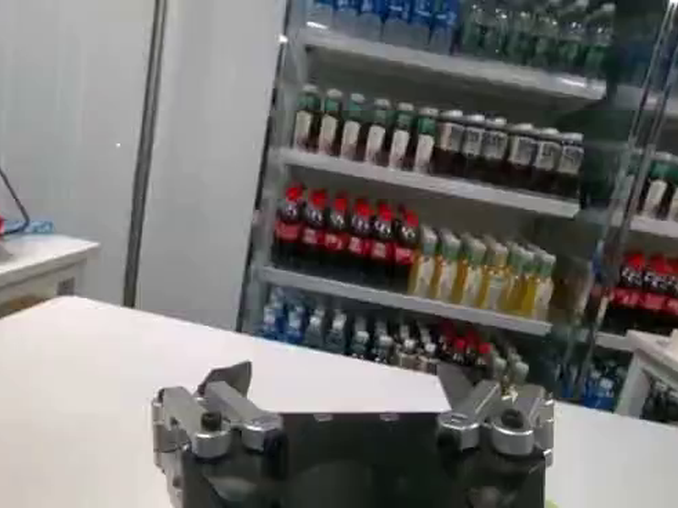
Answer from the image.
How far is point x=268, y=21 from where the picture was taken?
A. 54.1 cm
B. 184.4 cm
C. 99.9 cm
B.

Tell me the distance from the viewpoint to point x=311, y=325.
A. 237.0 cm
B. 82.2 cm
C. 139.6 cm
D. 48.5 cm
C.

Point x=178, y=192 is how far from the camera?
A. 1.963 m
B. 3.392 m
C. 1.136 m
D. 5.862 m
A.

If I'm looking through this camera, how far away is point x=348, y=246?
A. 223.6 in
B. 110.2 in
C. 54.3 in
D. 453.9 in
C.

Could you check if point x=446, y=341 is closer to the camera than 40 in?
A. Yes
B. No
B.

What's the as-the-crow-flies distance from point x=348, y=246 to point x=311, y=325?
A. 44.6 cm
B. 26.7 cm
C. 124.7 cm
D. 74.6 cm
B.

